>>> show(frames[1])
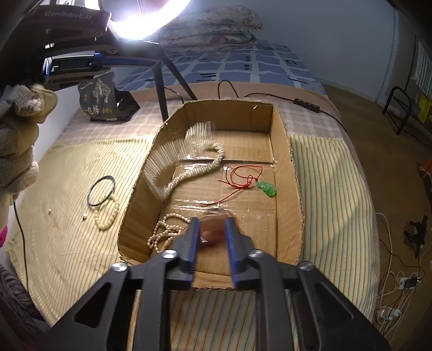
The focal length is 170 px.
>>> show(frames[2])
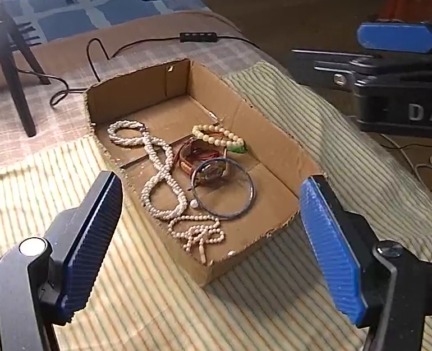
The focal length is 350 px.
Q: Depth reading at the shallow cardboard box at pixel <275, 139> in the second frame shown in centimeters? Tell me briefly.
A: 39.6 centimeters, roughly.
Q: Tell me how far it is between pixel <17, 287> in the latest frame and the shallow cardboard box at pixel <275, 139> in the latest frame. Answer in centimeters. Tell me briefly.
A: Around 35.4 centimeters, point to point.
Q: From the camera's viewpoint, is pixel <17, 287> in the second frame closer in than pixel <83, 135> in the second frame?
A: Yes
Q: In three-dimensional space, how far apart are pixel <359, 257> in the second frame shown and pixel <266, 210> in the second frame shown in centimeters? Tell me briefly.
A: About 30.0 centimeters, straight-line.
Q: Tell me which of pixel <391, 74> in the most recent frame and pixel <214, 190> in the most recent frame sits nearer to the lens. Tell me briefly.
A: Pixel <391, 74> in the most recent frame, it seems.
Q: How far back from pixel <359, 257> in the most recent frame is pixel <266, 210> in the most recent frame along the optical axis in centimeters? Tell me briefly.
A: My estimate is 29.9 centimeters.
